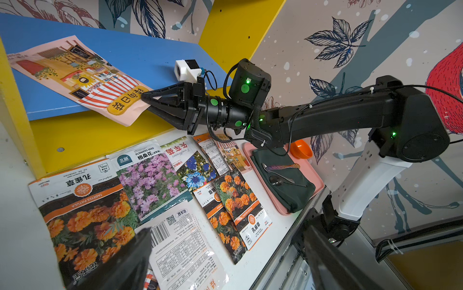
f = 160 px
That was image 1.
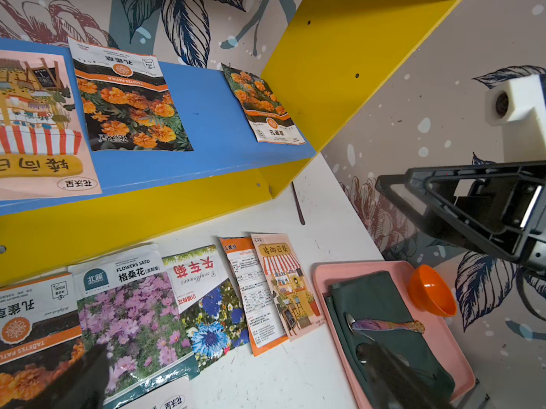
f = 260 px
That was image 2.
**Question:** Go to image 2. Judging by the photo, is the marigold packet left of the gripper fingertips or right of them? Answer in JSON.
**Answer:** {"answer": "left"}

